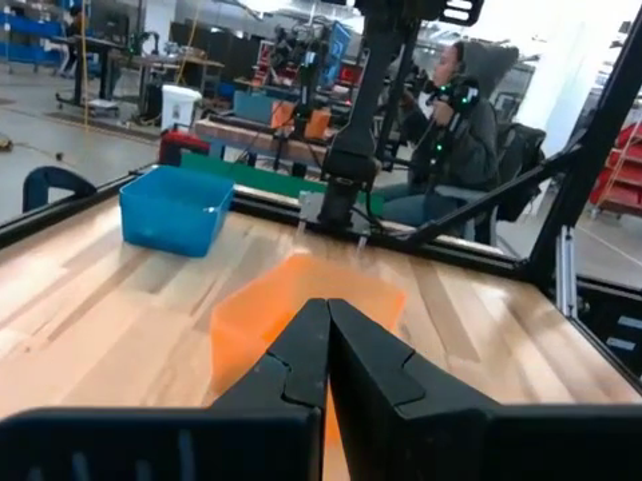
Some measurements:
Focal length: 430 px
Comparing pixel [185, 306] and pixel [442, 294], the more distant object is pixel [442, 294].
The camera's distance to pixel [44, 146] comes out to 146.1 inches.
The distance between the lens and pixel [629, 287] is 32.2 inches.
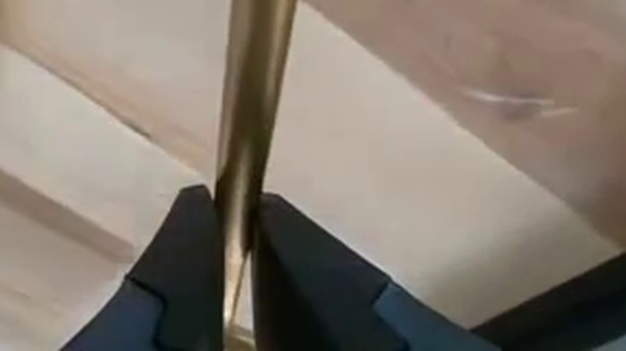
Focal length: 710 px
Comparing pixel [450, 127] and pixel [77, 7], the more distant object is pixel [450, 127].
The camera's distance to pixel [520, 57] comes out to 6.1 inches.
The distance between the lens and pixel [51, 328] is 9.0 inches.
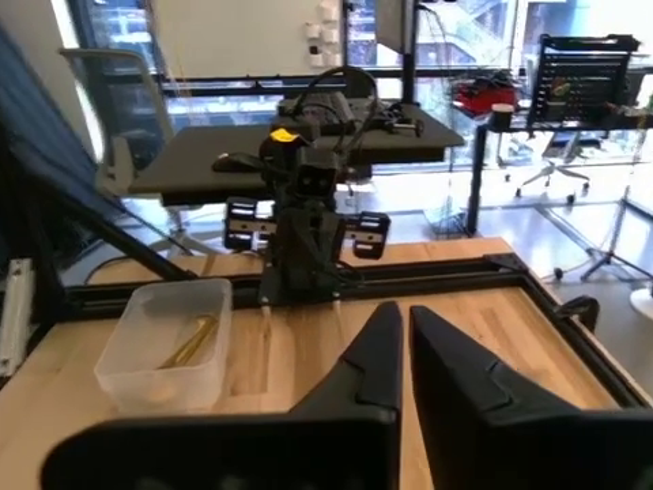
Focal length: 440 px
Comparing pixel [440, 183] and pixel [199, 240], the more distant object is pixel [440, 183].
The camera's distance to pixel [550, 251] comes out to 100.2 inches.
The distance between the lens and pixel [276, 93] is 125.0 inches.
